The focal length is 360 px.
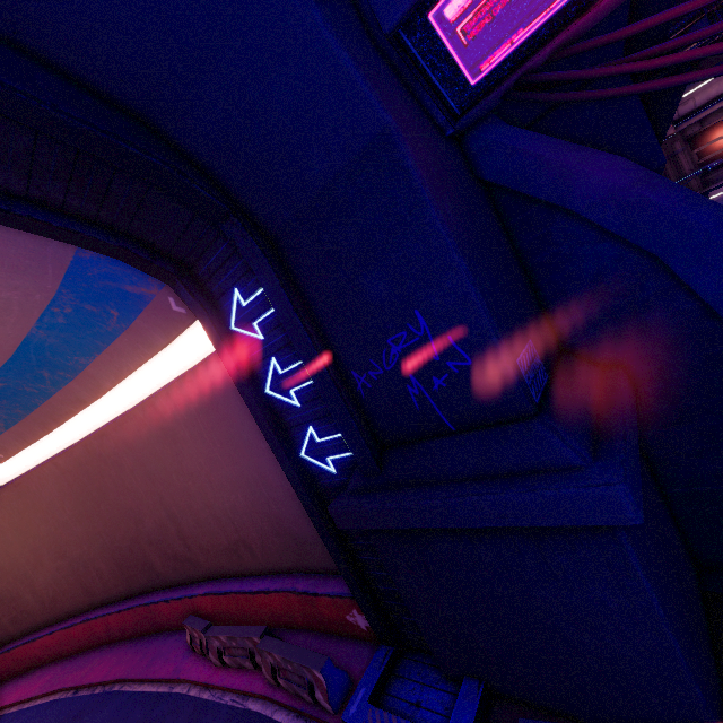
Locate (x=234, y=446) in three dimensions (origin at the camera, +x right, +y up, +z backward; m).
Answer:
(-3.36, -2.25, -9.55)

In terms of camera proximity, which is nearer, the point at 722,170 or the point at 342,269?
the point at 342,269

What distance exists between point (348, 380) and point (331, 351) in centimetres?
54

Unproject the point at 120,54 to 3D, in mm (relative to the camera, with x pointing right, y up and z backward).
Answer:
(-2713, 3450, -4066)

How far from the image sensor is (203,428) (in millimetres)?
9969

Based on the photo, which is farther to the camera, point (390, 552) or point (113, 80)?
point (390, 552)

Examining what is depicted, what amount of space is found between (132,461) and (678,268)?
1471cm

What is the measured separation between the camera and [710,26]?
3916 mm

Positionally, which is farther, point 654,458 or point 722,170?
point 722,170

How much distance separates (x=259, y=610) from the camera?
10.5m

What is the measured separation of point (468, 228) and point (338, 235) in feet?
5.71

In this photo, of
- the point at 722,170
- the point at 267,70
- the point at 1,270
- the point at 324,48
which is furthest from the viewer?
the point at 722,170

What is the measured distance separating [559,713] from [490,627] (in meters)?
1.52

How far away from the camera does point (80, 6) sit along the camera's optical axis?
3.66 meters

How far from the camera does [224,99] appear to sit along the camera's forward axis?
4406 millimetres

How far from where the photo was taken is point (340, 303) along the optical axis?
17.8ft

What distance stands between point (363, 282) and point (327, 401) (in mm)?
2049

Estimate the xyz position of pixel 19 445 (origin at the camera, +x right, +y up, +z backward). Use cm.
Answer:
(-1275, -314, -1348)

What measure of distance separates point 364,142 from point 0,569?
75.4 ft

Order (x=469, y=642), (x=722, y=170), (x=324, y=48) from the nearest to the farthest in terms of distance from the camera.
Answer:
(x=324, y=48)
(x=469, y=642)
(x=722, y=170)

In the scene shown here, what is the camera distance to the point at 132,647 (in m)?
13.3

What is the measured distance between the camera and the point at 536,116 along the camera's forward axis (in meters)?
6.61

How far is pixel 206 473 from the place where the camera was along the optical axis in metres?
10.6
